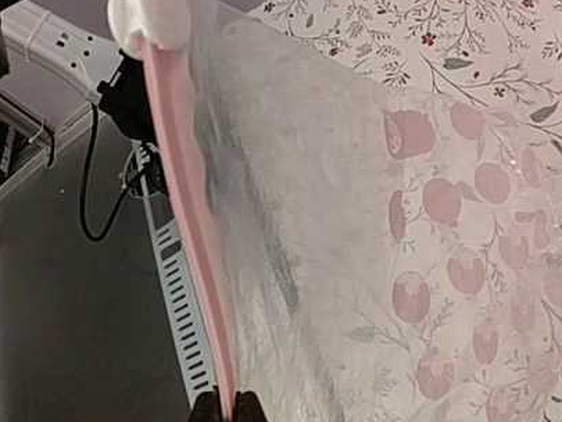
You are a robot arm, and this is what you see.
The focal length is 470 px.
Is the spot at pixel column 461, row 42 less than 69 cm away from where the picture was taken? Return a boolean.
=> true
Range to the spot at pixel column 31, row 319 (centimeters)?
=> It's about 58.4 cm away.
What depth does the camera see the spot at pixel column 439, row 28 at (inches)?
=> Around 19.2 in.
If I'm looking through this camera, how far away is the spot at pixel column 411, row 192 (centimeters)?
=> Close to 41.0 cm.
